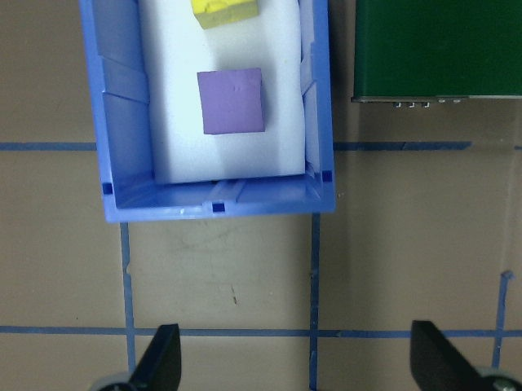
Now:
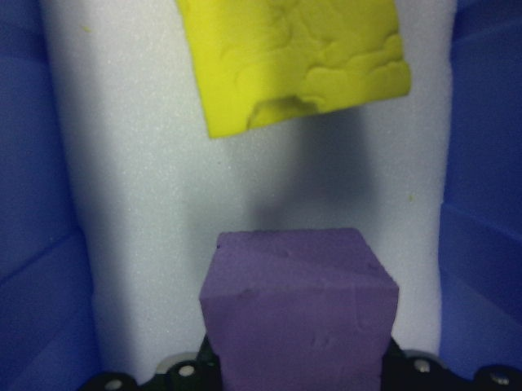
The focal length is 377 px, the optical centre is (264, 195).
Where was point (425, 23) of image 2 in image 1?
out of view
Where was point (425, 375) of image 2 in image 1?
on the gripper
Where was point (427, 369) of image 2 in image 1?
on the gripper
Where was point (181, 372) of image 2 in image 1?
on the gripper
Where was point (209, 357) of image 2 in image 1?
on the gripper
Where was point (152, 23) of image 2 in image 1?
out of view
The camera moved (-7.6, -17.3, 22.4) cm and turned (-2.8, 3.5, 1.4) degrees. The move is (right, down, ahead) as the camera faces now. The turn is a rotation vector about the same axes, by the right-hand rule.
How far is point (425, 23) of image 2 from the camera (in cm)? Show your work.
Same point in image 1: out of view, so can't triangulate
Depth ≈ 17.5 cm
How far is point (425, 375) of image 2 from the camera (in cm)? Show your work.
Same point in image 1: it moves with the camera, so can't triangulate
Depth ≈ 10.6 cm
